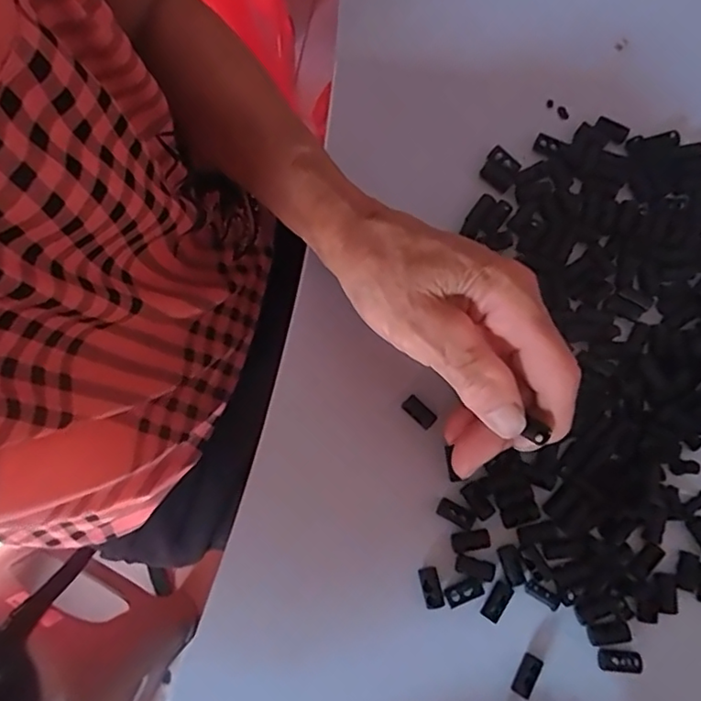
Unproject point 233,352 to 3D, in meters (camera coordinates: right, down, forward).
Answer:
(-0.085, 0.001, 0.423)

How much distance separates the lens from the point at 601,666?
0.272 metres

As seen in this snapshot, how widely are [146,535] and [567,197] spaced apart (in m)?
0.365

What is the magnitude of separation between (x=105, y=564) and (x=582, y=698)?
2.715 feet

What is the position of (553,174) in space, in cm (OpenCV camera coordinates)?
(11.1, -9.6, 31.8)

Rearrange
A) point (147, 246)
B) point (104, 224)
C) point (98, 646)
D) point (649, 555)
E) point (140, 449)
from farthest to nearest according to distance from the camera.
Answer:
point (98, 646) > point (140, 449) > point (147, 246) > point (649, 555) > point (104, 224)

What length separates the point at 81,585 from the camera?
83.4cm

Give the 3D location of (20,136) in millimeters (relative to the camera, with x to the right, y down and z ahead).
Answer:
(-115, -75, 203)

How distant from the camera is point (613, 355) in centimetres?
29.9

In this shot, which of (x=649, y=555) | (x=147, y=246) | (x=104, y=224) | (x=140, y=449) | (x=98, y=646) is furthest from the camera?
(x=98, y=646)

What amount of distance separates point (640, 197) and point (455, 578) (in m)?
0.224

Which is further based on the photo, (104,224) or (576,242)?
(576,242)

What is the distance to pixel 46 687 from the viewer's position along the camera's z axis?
64.9cm

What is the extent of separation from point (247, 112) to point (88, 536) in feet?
1.027

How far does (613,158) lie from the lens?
0.320 metres

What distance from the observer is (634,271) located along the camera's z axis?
307mm

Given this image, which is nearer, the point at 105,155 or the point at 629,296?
the point at 105,155

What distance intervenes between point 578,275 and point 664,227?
0.054 metres

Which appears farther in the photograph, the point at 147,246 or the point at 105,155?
the point at 147,246

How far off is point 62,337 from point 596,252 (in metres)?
0.273

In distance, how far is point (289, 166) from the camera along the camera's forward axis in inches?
10.92

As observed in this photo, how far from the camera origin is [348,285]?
251 millimetres

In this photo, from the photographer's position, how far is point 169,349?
0.368 m
